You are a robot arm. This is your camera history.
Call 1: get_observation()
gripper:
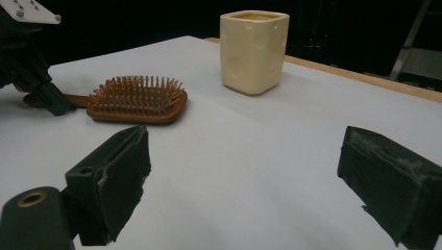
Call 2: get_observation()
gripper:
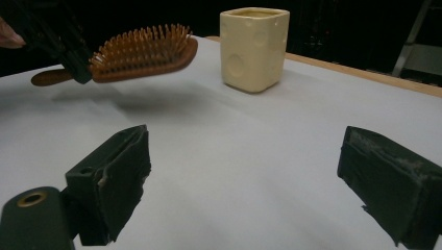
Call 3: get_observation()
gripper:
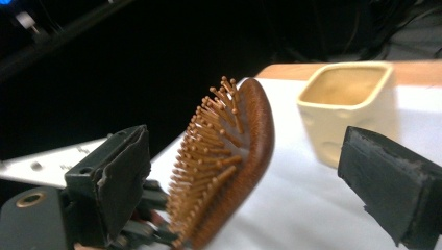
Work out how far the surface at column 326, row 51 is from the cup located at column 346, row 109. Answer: They're about 62 inches apart.
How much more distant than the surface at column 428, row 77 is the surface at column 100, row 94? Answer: Around 26 inches deeper.
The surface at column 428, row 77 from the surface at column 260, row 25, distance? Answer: They're about 48 inches apart.
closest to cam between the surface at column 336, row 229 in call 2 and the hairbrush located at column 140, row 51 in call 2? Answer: Should be the surface at column 336, row 229 in call 2.
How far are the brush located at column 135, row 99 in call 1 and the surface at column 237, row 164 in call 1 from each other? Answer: It comes to 6 inches.
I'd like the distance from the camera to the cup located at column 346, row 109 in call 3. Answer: Maybe 8 inches.
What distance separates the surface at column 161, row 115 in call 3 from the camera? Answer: 47 inches from the camera.
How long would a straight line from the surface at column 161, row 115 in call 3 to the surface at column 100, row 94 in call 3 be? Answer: Close to 12 inches.
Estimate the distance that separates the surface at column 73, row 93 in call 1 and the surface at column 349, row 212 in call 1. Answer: Around 16 inches.
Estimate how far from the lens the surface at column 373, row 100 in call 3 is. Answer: Its depth is about 8 inches.
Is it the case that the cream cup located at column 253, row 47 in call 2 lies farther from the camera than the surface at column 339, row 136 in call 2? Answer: yes
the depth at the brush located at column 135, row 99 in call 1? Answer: The brush located at column 135, row 99 in call 1 sits about 12 inches away.
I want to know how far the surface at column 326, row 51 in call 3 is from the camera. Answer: Close to 62 inches.
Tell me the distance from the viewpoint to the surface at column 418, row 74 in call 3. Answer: Its depth is about 15 inches.
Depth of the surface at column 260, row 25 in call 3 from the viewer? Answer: About 56 inches from the camera.
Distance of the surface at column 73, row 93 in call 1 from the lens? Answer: The depth is 15 inches.
